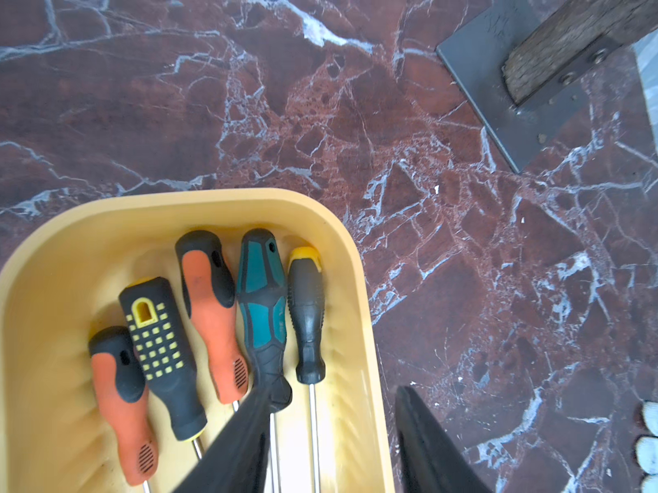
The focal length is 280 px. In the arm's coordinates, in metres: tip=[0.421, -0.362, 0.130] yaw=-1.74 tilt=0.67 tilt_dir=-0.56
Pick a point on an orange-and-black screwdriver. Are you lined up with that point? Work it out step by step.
Orange-and-black screwdriver: at (118, 377)
Going straight down, the gripper lands at: (286, 342)
Gap right in the image ≈ -0.095 m
Gap up in the image ≈ -0.008 m
Image right, in the arm's axes = (cos(yaw), sin(yaw)) = (cos(-1.74), sin(-1.74)) = (-0.168, -0.986)
Image up, in the arm's axes = (-sin(yaw), cos(yaw)) = (0.986, -0.168)
Move = gap right × image right + gap up × image up = -0.095 × (-0.168, -0.986) + (-0.008) × (0.986, -0.168) = (0.008, 0.095) m
New position = tip + move = (0.421, -0.362) + (0.008, 0.095) = (0.429, -0.267) m
Length of the move = √(0.008² + 0.095²) = 0.095 m
Lined up (within 0.02 m)? 0.095 ≥ 0.02, so no
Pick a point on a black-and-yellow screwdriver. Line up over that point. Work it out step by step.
Black-and-yellow screwdriver: at (148, 303)
Going straight down, the gripper lands at: (286, 342)
Gap right in the image ≈ -0.082 m
Gap up in the image ≈ 0.029 m
Image right, in the arm's axes = (cos(yaw), sin(yaw)) = (cos(-1.74), sin(-1.74)) = (-0.168, -0.986)
Image up, in the arm's axes = (-sin(yaw), cos(yaw)) = (0.986, -0.168)
Move = gap right × image right + gap up × image up = -0.082 × (-0.168, -0.986) + 0.029 × (0.986, -0.168) = (0.042, 0.076) m
New position = tip + move = (0.421, -0.362) + (0.042, 0.076) = (0.463, -0.286) m
Length of the move = √(0.042² + 0.076²) = 0.087 m
Lined up before the move (within 0.02 m)? 0.087 ≥ 0.02, so no
